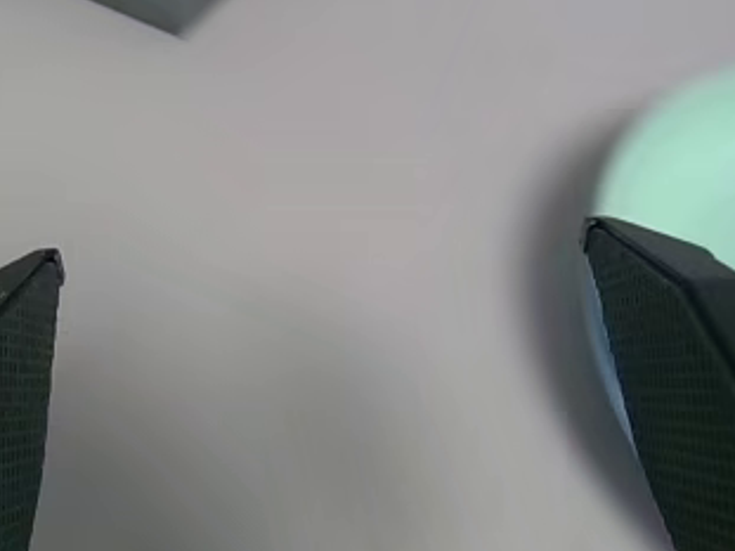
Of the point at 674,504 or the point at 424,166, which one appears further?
the point at 424,166

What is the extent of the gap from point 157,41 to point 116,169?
0.061m

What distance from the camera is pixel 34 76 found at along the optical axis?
0.288 metres

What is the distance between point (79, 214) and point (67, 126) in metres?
0.036

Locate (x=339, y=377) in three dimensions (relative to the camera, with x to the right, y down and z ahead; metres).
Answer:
(-0.008, 0.025, 0.238)

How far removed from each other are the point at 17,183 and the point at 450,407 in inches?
5.43

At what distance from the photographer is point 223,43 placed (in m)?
0.311

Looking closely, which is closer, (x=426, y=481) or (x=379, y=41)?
(x=426, y=481)

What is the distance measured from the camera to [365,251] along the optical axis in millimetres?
264

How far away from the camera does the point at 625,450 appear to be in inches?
9.33

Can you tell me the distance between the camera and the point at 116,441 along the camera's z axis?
0.712ft

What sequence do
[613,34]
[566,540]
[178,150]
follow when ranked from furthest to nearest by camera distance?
[613,34], [178,150], [566,540]

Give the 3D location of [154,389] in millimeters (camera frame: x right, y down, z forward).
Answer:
(-53, 28, 227)

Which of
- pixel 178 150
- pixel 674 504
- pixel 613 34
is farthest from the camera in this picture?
pixel 613 34

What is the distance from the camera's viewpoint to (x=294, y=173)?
278 millimetres

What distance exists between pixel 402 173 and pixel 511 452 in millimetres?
94

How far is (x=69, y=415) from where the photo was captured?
219 millimetres

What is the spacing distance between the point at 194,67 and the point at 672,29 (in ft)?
0.581

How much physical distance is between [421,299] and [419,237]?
0.86 inches

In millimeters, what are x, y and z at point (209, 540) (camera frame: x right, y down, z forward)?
(-35, 59, 207)

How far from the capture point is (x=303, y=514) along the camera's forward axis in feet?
0.701

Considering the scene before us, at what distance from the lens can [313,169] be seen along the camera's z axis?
0.281 metres
